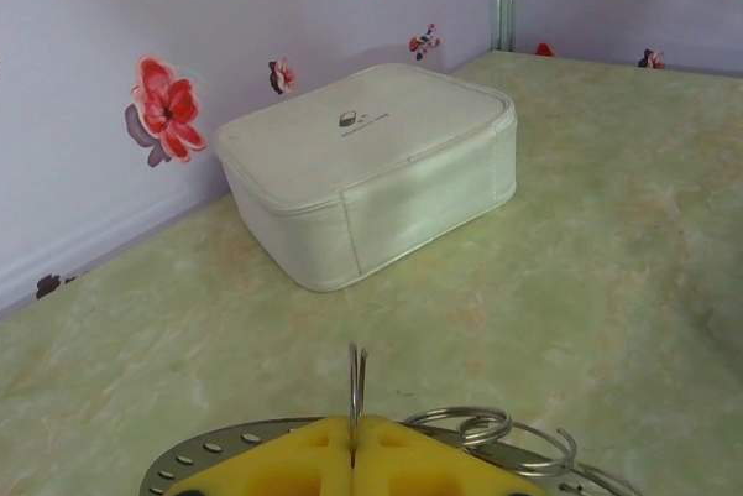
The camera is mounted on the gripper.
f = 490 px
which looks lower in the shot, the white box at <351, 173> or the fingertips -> the fingertips
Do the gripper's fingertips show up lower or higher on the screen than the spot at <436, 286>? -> lower
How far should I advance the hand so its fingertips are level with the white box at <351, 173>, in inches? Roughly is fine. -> 12 in
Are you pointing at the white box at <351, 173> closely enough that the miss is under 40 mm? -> no
